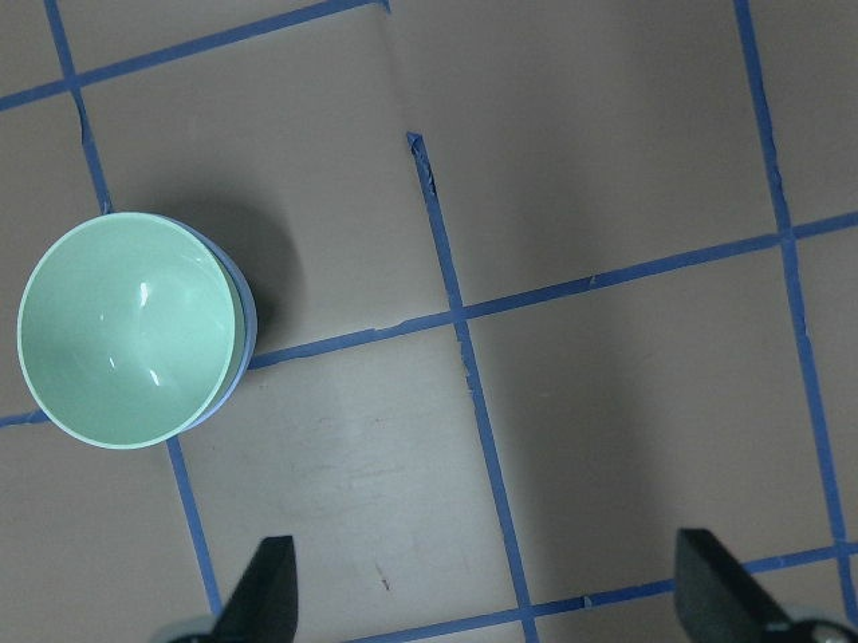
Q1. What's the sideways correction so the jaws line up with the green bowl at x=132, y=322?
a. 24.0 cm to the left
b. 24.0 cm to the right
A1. a. 24.0 cm to the left

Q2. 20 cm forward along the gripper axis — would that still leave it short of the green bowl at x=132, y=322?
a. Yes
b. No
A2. a. Yes

